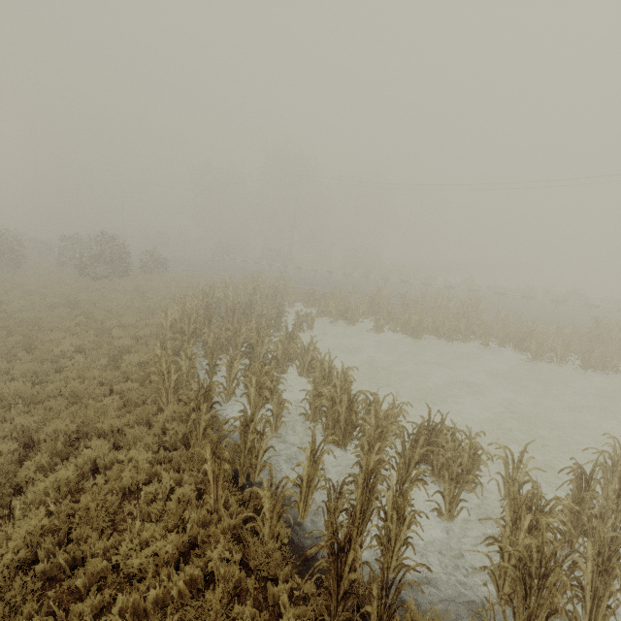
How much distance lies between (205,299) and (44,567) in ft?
38.5

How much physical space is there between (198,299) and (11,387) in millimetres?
7923

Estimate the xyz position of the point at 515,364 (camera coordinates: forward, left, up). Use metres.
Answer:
(15.30, -10.11, -2.65)

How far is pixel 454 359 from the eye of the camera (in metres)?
15.4

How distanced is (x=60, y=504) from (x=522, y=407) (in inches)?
530

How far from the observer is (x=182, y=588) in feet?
13.7

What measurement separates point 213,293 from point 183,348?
290 inches

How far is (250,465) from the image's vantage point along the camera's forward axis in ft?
21.2

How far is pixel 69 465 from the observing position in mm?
6293

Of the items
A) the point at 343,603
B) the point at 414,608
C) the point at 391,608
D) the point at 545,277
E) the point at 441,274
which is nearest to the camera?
the point at 391,608

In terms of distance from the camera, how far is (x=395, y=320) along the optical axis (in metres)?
18.8

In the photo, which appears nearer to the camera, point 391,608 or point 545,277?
point 391,608

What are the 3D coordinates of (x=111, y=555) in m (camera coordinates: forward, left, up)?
(4.63, 2.98, -3.66)

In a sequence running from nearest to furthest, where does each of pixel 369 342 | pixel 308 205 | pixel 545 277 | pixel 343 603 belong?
pixel 343 603
pixel 369 342
pixel 308 205
pixel 545 277

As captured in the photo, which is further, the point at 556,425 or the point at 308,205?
the point at 308,205

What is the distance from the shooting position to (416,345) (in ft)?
54.1

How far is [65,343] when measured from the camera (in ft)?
37.7

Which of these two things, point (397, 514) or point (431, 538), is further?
point (431, 538)
